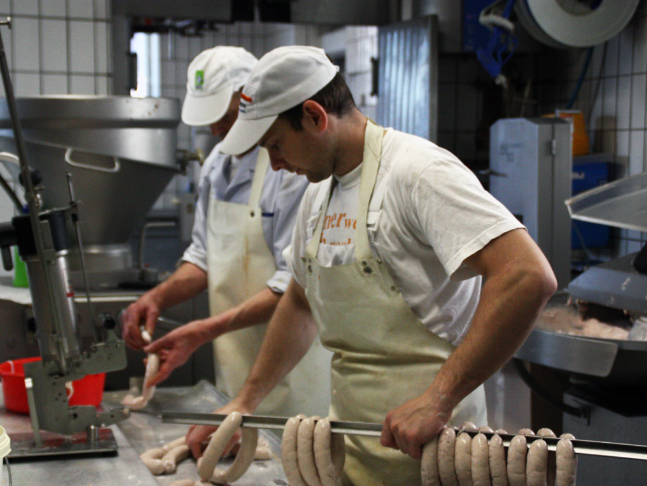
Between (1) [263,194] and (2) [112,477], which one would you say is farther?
(1) [263,194]

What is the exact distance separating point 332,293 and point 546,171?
207cm

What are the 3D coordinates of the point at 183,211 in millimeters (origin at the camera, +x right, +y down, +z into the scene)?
(-1039, -230, 5423)

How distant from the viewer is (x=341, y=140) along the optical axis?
1446 mm

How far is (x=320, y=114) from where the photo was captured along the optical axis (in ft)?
4.57

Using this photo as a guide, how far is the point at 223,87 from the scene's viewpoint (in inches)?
79.9

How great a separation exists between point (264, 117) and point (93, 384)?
0.82 metres

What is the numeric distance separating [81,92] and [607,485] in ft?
8.87

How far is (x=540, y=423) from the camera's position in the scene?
2723 mm

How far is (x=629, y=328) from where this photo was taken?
6.95 ft

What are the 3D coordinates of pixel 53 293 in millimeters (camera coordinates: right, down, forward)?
(-546, 102, 1484)

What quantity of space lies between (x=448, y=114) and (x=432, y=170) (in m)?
3.37

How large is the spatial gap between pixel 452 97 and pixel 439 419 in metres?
3.58

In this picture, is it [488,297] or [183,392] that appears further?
[183,392]

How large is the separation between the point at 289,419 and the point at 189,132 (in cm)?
776

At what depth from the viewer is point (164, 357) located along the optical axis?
1.94 meters

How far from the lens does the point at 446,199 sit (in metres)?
1.23

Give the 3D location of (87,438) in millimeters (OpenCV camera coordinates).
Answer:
(-498, 412, 1547)

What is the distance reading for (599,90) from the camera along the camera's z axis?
3792mm

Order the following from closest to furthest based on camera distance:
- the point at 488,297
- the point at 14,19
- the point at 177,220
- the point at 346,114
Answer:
the point at 488,297 < the point at 346,114 < the point at 14,19 < the point at 177,220

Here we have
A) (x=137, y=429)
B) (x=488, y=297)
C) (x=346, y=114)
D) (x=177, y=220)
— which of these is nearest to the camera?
(x=488, y=297)

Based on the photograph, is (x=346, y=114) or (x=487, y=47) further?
(x=487, y=47)

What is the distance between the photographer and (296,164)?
144 cm
